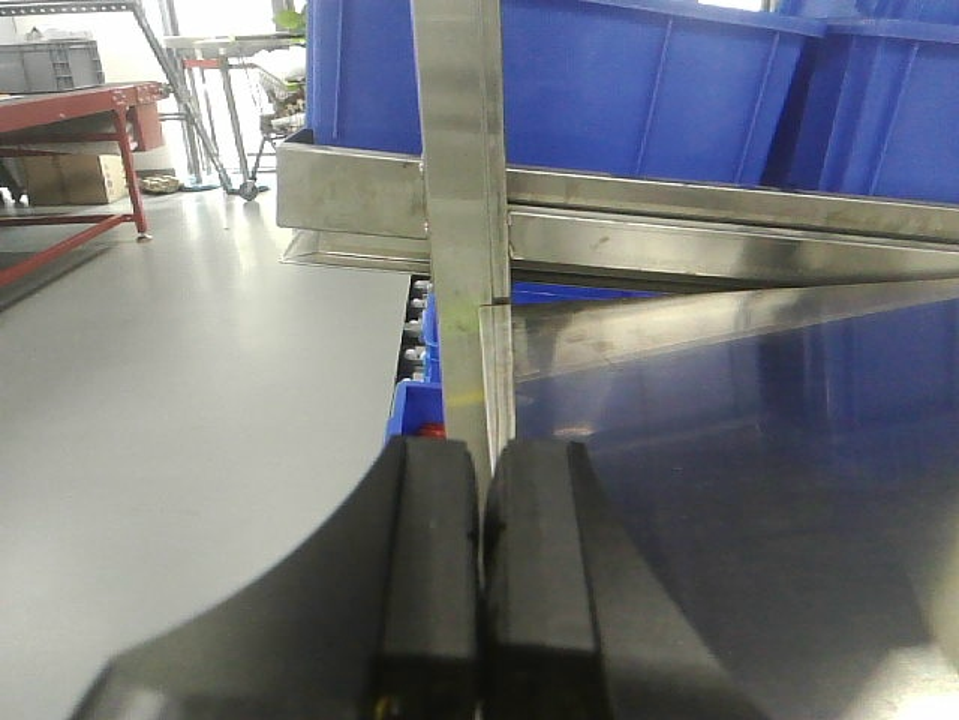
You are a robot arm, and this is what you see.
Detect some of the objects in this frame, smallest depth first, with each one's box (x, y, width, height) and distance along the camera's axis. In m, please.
blue plastic bin: [787, 20, 172, 182], 0.631 m
blue plastic bin: [307, 0, 516, 184], 0.667 m
blue plastic bin: [387, 381, 57, 57], 1.053 m
gray plastic crate: [0, 39, 103, 54], 3.335 m

